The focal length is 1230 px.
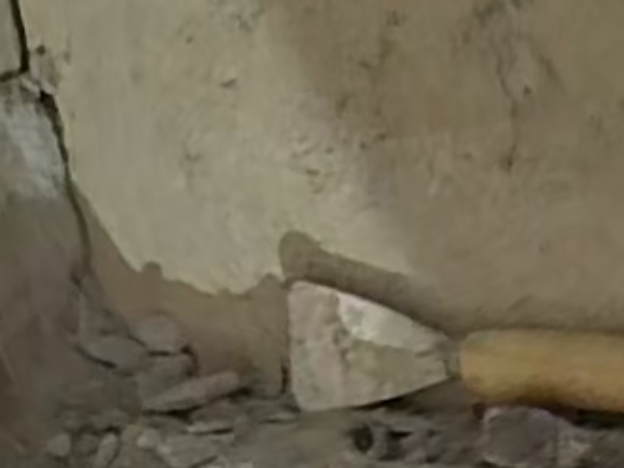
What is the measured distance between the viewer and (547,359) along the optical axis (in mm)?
511

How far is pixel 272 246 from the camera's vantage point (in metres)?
0.636

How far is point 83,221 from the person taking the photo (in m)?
0.713

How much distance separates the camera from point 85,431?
0.637m

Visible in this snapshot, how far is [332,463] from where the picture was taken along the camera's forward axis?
545 mm

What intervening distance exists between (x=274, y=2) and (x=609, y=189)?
186 millimetres

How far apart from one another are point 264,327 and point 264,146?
3.96 inches

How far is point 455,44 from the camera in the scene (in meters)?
0.532

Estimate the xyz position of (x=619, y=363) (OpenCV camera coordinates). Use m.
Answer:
(0.123, 0.052, 0.491)

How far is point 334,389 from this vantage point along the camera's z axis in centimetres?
59.6

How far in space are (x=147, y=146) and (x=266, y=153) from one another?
0.082 metres

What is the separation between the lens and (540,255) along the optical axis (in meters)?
0.537

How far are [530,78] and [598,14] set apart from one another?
4.4cm

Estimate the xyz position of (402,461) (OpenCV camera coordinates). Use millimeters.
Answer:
(40, 101, 548)

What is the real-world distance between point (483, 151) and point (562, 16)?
73 mm

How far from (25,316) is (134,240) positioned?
0.240 feet

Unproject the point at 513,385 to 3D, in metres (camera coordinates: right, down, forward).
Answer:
(0.086, 0.064, 0.520)

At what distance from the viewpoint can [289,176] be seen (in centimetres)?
61.5
